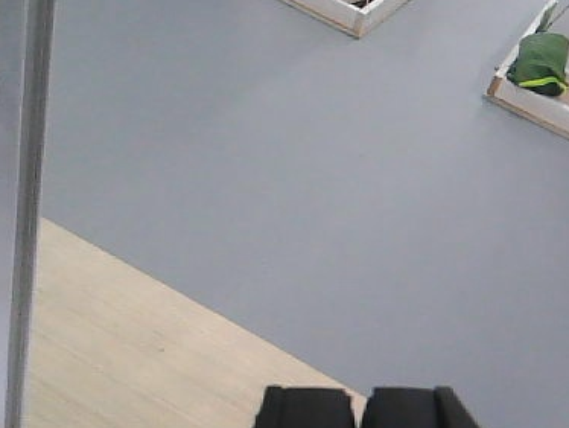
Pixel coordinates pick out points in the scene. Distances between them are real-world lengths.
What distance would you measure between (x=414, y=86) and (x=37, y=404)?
177.6 centimetres

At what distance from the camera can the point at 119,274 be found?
1563 millimetres

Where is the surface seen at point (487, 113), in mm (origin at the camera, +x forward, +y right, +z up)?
(2624, 718, 356)

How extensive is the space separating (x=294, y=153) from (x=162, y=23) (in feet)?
2.371

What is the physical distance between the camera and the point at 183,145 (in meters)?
1.991

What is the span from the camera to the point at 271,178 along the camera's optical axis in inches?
77.61

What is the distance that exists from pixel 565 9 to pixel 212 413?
2.376 m

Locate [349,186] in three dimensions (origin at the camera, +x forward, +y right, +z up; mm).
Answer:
(2042, 176, 74)

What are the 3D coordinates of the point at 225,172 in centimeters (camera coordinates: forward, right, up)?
(194.2, -14.6, 10.3)

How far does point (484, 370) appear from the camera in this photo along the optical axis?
163.0 cm

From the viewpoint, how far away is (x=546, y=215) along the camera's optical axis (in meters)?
2.201

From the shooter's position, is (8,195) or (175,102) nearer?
(8,195)

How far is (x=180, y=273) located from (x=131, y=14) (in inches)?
46.57

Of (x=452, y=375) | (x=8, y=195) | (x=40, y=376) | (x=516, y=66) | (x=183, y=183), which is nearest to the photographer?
(x=8, y=195)

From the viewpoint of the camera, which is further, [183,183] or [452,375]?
[183,183]

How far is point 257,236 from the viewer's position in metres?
1.776

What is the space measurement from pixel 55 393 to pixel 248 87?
4.098ft

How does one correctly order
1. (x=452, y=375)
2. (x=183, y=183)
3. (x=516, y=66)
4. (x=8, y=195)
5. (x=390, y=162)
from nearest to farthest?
(x=8, y=195), (x=452, y=375), (x=183, y=183), (x=390, y=162), (x=516, y=66)

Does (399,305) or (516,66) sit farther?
(516,66)

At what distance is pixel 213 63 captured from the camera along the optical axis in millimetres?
2377

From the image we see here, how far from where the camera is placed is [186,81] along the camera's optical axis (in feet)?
7.384

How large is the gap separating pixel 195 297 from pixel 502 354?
0.709 metres

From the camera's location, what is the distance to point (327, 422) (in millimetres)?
99
